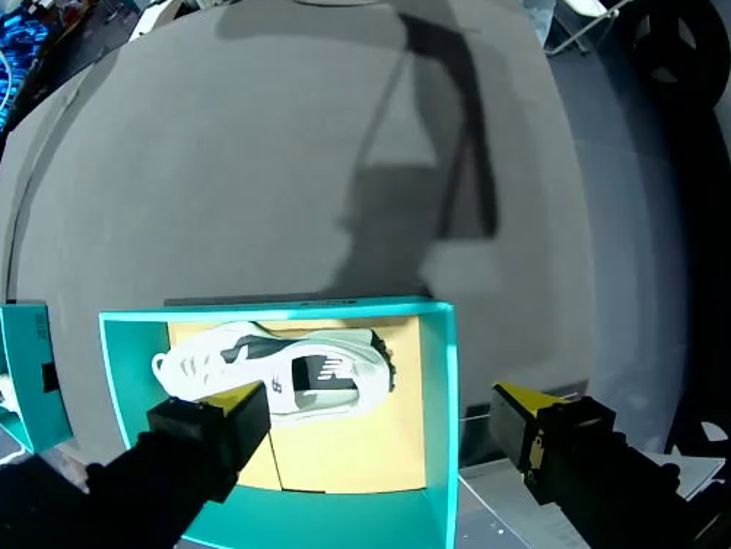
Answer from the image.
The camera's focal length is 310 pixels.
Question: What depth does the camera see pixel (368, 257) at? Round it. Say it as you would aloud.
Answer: thirty-nine centimetres

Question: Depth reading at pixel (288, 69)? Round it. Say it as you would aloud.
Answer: forty centimetres

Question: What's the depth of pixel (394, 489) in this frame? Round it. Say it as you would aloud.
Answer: thirty-seven centimetres

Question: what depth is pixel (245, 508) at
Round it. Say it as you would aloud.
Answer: thirty-two centimetres

